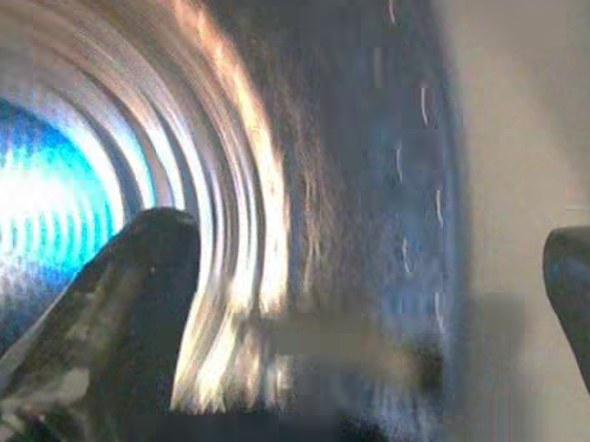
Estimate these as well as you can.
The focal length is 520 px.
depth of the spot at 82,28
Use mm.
It's roughly 487mm from the lens.
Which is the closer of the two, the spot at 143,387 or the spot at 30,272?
Closer: the spot at 143,387
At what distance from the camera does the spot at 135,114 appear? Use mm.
Approximately 498mm.
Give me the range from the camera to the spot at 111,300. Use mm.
It's roughly 66mm from the lens.
